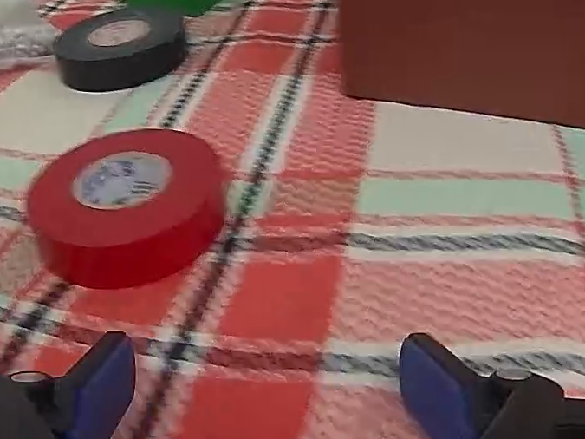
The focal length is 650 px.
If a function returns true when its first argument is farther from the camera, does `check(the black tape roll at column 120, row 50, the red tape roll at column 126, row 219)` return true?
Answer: yes
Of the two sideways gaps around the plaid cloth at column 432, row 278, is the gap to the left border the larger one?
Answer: yes
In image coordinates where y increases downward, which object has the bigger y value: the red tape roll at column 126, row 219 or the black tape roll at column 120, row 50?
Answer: the red tape roll
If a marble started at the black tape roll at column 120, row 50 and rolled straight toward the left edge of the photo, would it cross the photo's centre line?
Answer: no
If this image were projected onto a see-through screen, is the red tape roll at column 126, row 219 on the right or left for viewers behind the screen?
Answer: right
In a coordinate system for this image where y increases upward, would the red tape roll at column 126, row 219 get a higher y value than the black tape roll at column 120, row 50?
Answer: no
